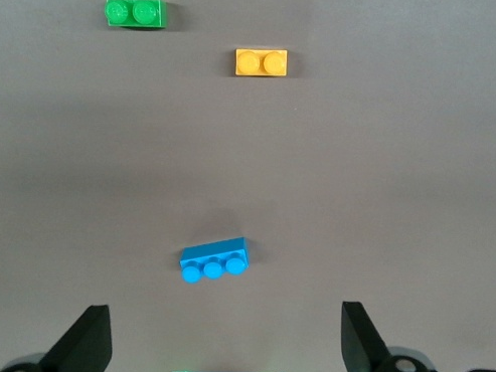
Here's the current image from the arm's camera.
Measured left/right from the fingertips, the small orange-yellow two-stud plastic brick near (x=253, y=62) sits 0.010m to the right.
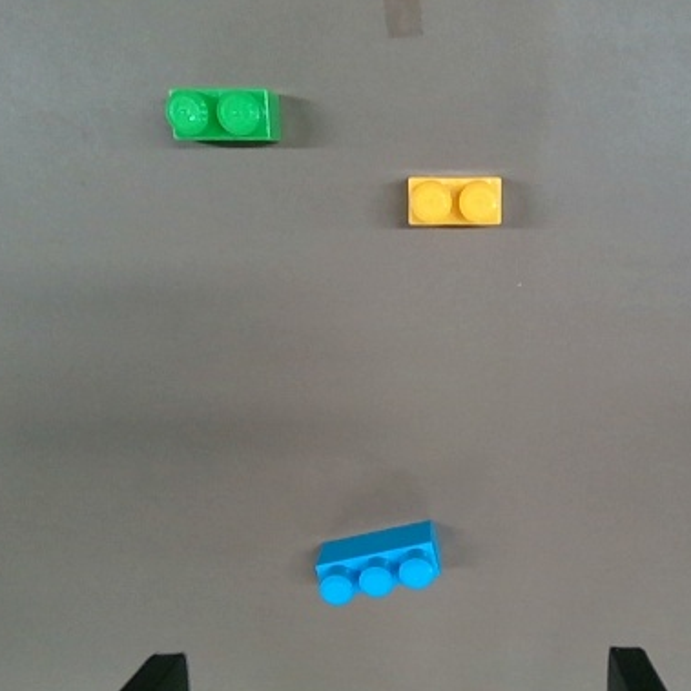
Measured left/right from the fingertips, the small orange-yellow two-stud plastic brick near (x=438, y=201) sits 0.004m to the right.
